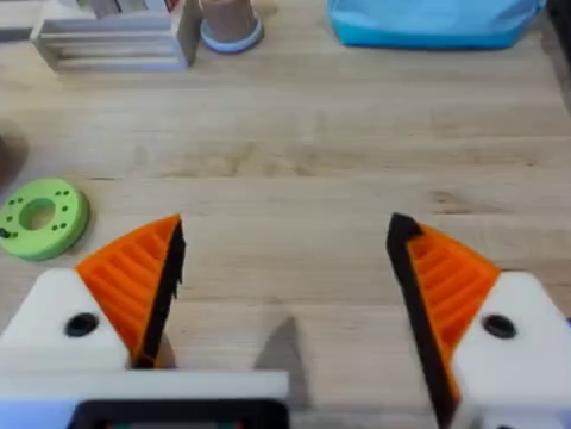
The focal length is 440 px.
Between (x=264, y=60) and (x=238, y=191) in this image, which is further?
(x=264, y=60)

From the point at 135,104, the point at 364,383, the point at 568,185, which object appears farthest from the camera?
the point at 135,104

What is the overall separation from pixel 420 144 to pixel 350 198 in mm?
101

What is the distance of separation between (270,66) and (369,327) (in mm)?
334

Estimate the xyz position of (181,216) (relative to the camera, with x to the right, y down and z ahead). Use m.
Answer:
(-0.108, 0.002, 0.448)

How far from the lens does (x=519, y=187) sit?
43.7cm

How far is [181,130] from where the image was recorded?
1.641 feet

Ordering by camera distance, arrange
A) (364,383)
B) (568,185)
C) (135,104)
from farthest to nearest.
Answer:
(135,104)
(568,185)
(364,383)

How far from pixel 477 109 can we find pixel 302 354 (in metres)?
0.328

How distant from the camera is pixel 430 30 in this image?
1.654ft

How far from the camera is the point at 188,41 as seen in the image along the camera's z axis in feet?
1.767

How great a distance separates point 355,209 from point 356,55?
21.5cm

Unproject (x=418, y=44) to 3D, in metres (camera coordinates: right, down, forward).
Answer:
(0.160, -0.205, 0.524)

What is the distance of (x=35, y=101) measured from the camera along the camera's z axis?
1.763 ft

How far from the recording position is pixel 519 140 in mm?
463

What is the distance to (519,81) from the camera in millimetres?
499

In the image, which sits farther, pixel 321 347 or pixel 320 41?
pixel 320 41

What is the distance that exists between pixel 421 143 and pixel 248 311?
0.835ft

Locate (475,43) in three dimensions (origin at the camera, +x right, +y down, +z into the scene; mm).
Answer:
(224, -202, 513)

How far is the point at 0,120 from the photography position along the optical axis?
52.6 cm

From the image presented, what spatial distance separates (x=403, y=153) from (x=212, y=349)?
277mm

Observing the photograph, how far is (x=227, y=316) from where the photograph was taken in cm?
39.8

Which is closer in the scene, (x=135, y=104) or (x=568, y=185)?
(x=568, y=185)
